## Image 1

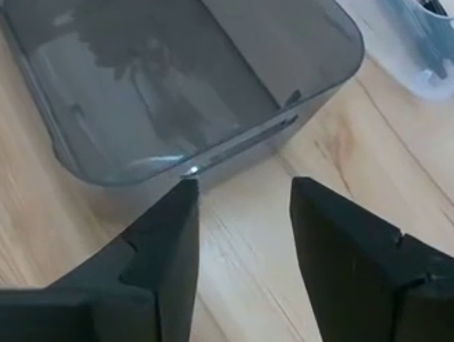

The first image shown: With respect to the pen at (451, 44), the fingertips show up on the left side of the frame.
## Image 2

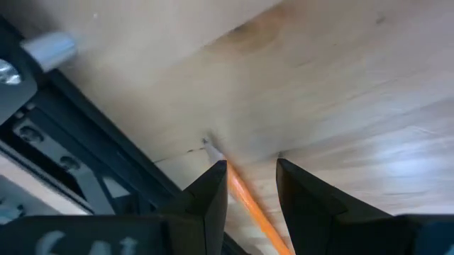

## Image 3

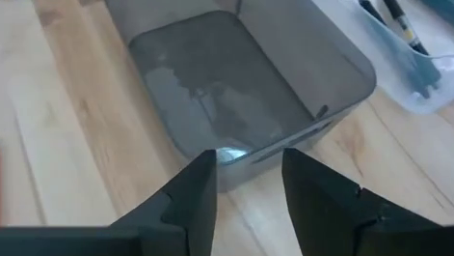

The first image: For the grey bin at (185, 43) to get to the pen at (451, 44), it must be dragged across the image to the right.
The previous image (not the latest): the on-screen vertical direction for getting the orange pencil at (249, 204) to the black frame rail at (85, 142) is up
